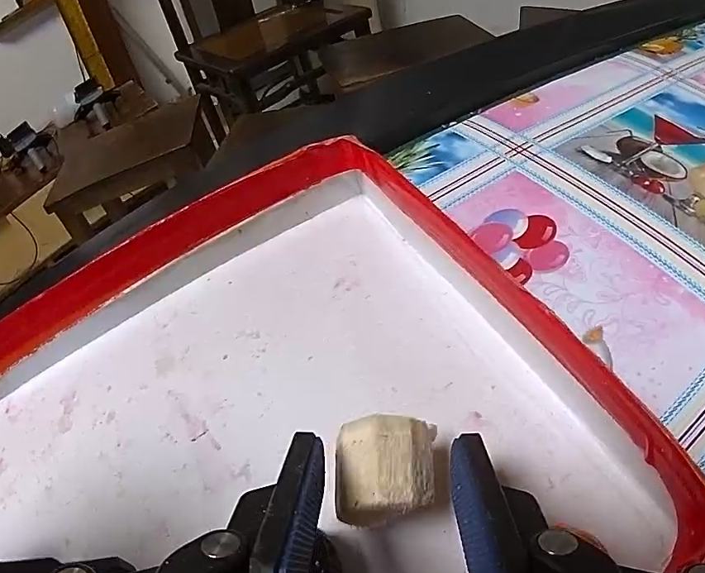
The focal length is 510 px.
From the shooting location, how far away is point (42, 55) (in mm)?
1446

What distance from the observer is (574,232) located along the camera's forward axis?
191mm

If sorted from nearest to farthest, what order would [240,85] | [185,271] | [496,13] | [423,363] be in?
[423,363], [185,271], [240,85], [496,13]

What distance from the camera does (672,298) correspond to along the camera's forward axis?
160 millimetres

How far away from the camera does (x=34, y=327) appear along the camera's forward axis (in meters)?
0.193

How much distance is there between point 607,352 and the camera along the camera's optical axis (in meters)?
0.154

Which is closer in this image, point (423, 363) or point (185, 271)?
point (423, 363)

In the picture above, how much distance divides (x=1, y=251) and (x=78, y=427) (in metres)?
1.531

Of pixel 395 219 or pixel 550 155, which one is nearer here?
pixel 395 219

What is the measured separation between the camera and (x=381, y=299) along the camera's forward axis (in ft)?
0.603

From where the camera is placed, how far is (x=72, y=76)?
1.554 meters

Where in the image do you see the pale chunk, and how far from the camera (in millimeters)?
(385, 477), 114 millimeters

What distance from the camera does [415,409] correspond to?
0.497 feet

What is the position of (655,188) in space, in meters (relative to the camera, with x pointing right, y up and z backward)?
(0.136, 0.046, -0.199)

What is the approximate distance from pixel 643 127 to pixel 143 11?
1.823 meters

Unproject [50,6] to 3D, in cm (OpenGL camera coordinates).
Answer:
(-106.9, 99.4, -135.4)

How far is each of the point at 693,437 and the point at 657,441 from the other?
3.8 cm

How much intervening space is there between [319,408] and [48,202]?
1047 millimetres
